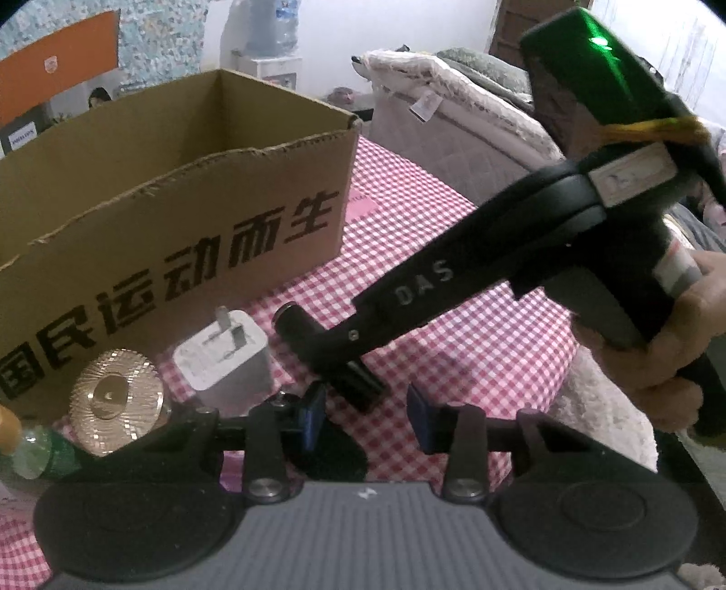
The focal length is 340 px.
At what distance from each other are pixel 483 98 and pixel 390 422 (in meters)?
0.58

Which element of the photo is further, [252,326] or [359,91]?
[359,91]

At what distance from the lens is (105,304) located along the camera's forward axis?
130mm

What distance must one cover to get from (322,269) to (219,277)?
87 millimetres

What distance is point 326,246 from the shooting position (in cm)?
23.8

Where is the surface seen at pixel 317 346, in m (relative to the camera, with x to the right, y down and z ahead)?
(-0.024, 0.016, 0.163)

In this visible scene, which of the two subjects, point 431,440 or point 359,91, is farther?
point 359,91

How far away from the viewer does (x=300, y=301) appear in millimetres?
228

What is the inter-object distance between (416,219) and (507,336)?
143 millimetres

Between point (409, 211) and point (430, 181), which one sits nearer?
point (409, 211)

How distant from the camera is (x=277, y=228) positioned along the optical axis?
0.19 meters

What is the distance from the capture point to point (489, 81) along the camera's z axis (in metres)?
0.58

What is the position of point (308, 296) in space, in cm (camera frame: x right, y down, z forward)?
(-4.1, -1.1, 23.2)

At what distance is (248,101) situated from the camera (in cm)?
24.6

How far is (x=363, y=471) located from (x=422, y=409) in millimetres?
61

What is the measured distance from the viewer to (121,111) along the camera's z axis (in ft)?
0.70

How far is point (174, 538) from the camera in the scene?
40 millimetres
